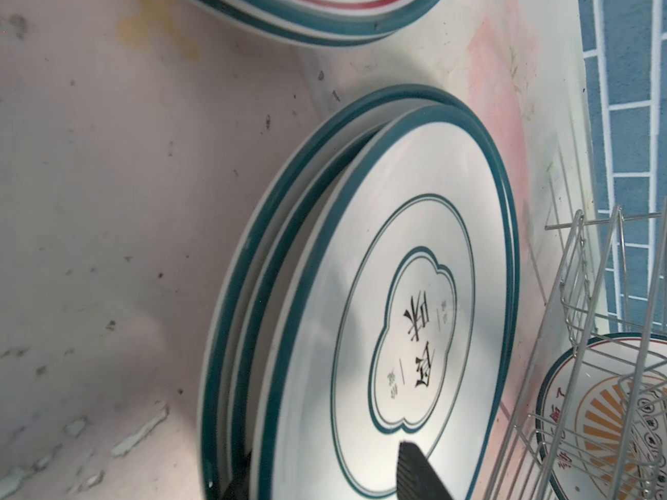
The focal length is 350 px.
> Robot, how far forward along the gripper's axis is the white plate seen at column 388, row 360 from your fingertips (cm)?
5.0 cm.
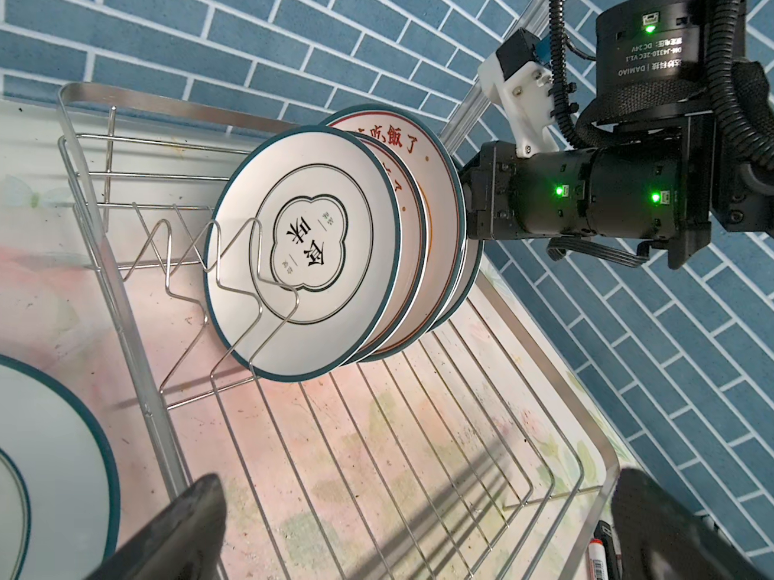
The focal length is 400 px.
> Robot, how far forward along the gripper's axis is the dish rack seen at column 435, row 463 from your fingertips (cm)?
19.2 cm.
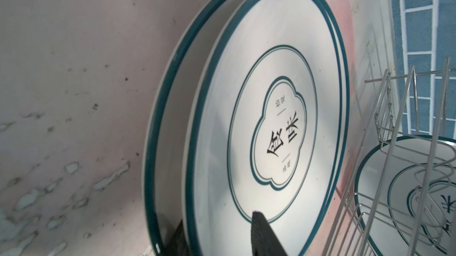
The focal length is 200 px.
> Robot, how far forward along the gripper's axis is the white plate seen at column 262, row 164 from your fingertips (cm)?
4.7 cm.
